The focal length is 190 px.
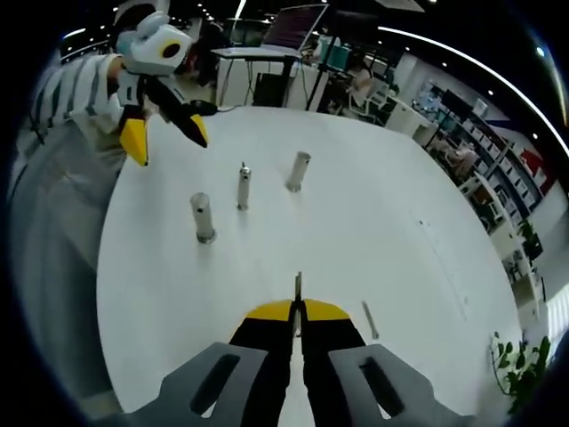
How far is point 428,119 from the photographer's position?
3.00 m

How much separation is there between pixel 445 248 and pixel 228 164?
0.50 metres

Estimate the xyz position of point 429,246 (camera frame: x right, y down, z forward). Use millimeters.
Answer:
(285, 62, 319)

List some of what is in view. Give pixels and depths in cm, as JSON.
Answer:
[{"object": "loose cotter pin", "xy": [368, 318], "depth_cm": 20.1}]

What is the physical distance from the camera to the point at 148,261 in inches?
6.66

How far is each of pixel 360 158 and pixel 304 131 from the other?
16.2cm

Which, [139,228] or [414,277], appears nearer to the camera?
[139,228]

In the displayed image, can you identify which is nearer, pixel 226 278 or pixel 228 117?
pixel 226 278

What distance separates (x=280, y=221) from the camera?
0.26 meters

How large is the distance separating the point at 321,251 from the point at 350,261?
0.04m

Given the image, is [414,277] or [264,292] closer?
[264,292]

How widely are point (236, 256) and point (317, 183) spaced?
0.20 m

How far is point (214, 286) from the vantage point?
0.18 metres

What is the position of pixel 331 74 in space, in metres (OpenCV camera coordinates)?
(0.401, -1.555, 1.586)

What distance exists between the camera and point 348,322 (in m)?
0.08

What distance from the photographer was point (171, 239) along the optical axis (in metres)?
0.20

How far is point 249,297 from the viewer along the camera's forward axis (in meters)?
0.19

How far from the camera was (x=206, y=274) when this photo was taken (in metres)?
0.19
